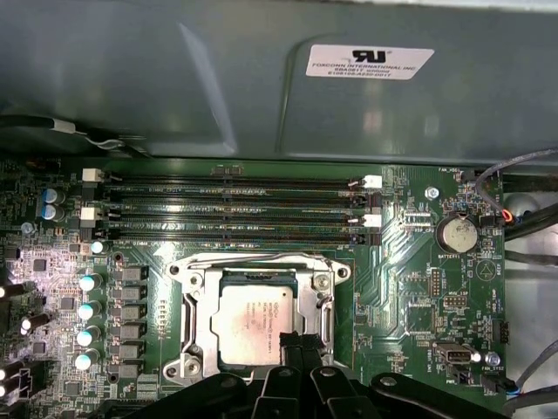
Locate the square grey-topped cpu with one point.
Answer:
[253,325]

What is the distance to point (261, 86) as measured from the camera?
105mm

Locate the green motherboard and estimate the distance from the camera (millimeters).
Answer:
(418, 288), 197 millimeters

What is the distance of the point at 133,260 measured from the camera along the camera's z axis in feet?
0.628

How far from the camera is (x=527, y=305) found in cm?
21.3

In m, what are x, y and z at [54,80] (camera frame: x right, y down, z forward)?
(-0.074, -0.044, 0.112)

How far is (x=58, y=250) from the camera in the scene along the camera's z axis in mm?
190

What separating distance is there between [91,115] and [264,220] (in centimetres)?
9.7

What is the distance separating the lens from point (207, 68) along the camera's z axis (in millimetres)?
96

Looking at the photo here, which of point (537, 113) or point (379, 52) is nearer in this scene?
point (379, 52)

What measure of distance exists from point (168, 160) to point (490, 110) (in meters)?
0.156

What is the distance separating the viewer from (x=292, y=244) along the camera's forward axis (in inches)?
7.63

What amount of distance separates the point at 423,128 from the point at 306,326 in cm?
11.5

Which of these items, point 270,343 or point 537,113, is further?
point 270,343

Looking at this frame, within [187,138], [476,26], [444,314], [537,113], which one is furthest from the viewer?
[444,314]

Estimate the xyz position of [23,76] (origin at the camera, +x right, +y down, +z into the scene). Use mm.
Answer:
(-82, -44, 109)

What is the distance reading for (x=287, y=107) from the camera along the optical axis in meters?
0.122

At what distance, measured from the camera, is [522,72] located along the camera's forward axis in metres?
0.092

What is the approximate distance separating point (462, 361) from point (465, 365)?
0.71 inches
